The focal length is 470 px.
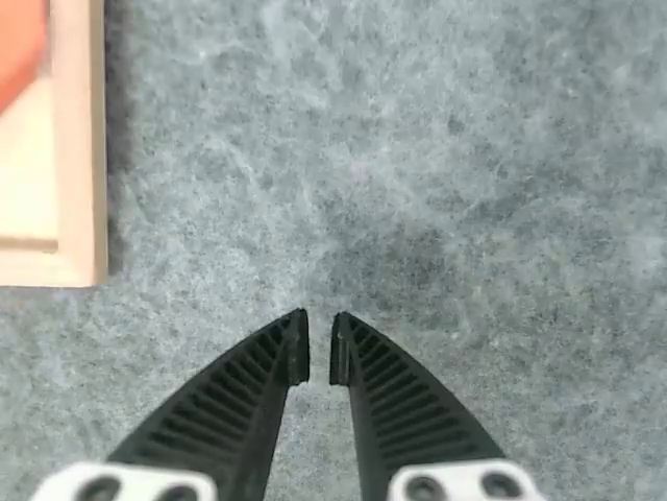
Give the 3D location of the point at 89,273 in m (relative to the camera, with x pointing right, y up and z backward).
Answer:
(-0.071, -0.006, -0.131)

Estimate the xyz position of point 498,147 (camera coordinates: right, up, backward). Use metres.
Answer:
(0.046, 0.031, -0.140)

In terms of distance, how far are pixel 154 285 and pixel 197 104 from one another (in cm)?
5.4

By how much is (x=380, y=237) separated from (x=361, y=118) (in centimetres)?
3.5

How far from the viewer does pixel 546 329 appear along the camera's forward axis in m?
0.150

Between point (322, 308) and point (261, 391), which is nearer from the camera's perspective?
point (261, 391)

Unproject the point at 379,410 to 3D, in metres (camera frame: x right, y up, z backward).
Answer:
(0.007, -0.031, -0.092)

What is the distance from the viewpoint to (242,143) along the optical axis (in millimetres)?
135

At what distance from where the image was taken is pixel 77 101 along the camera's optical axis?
4.90 inches

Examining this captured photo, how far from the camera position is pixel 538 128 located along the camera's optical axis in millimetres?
141

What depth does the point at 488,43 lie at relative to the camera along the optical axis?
13.6 centimetres

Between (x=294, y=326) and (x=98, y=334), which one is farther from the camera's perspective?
(x=98, y=334)

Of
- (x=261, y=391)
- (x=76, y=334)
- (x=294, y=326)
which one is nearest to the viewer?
(x=261, y=391)

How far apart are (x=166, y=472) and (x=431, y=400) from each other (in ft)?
0.165

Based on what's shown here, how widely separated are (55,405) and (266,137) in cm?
10.3

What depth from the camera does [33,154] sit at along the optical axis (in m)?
0.130

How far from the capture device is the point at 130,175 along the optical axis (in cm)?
13.5

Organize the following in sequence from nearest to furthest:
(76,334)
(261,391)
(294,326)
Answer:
(261,391) < (294,326) < (76,334)

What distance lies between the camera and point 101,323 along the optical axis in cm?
14.1

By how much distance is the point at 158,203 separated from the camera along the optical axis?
137mm

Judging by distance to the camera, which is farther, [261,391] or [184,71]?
[184,71]

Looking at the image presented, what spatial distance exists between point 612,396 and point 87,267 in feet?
0.548

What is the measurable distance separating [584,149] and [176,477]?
0.137 meters
